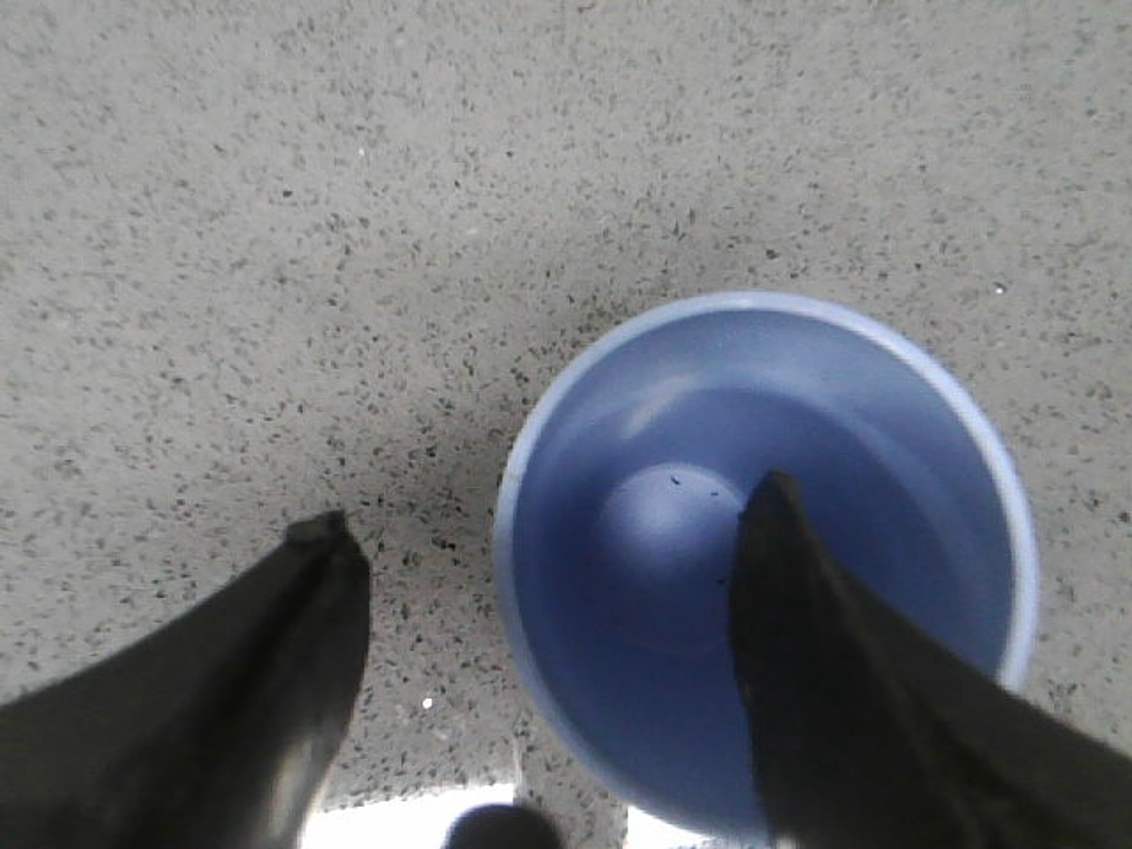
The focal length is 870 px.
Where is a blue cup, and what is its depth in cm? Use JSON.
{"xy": [639, 460], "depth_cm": 23.0}
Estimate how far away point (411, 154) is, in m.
0.261
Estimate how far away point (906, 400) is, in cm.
14.0
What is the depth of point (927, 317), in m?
0.245
